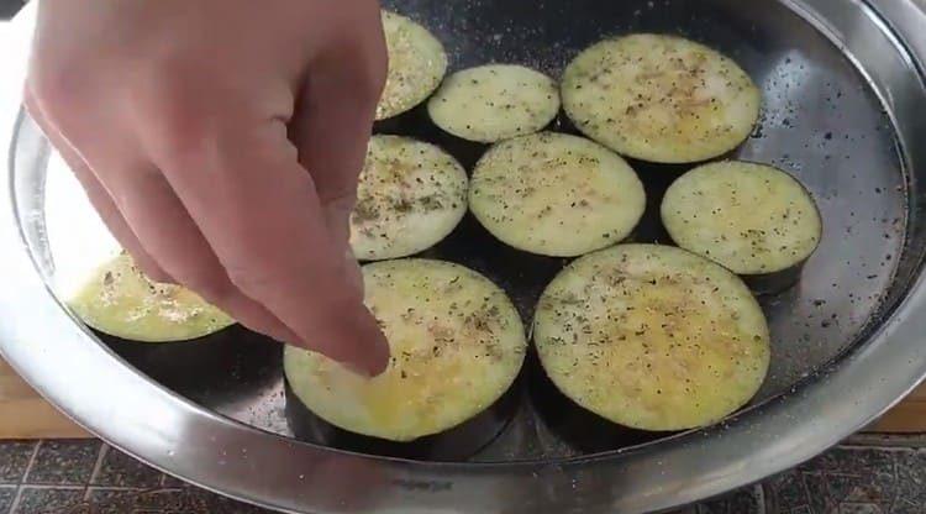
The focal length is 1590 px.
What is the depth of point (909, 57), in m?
0.563
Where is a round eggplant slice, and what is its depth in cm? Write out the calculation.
Position in the image: (425, 356)
Edge pixels: (311, 410), (514, 309)
Size in pixels = √((514 - 311)² + (410 - 309)²) = 227 px
True size ≈ 7.0 cm
Depth = focal length · true size / size in pixels = 1590 · 7.0 / 227 = 49.0 cm
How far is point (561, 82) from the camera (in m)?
0.600
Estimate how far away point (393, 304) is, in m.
0.512
